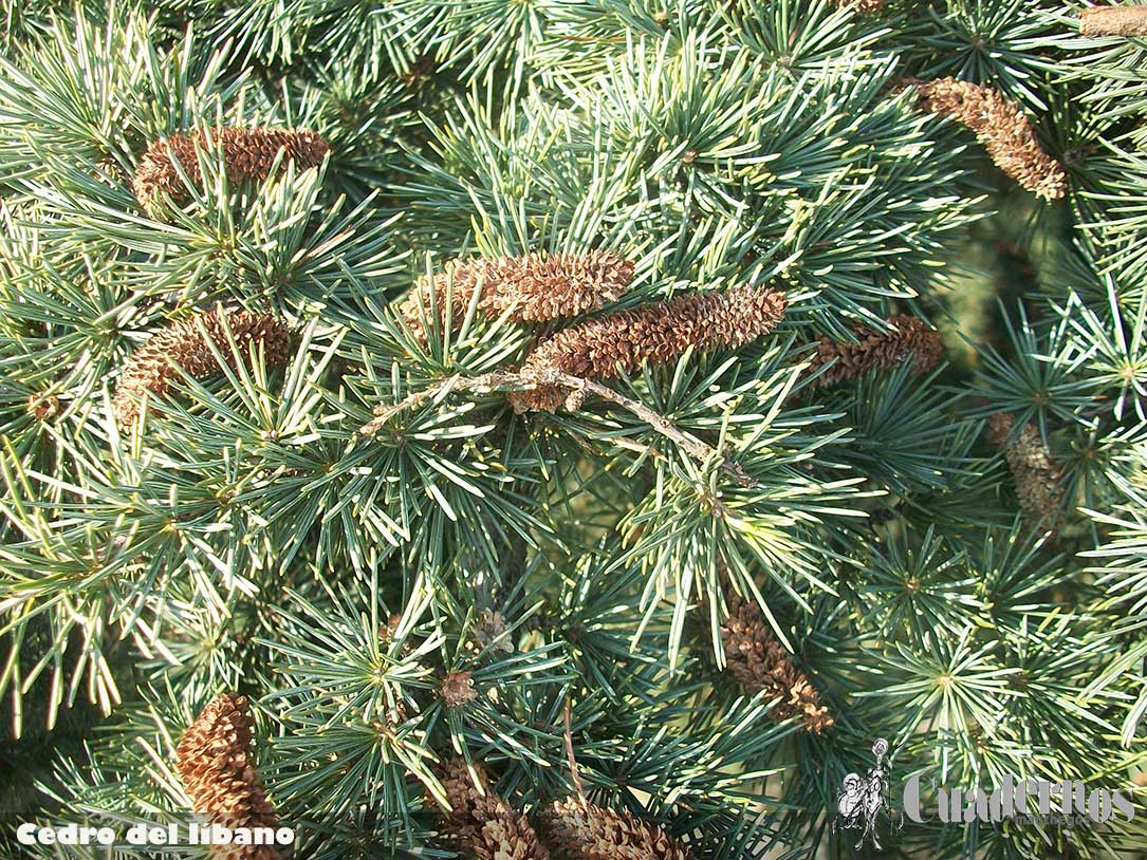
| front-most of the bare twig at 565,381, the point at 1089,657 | The bare twig at 565,381 |
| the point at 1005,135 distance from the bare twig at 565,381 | 10 cm |
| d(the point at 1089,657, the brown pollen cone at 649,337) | 11 cm |
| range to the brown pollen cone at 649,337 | 20 cm |
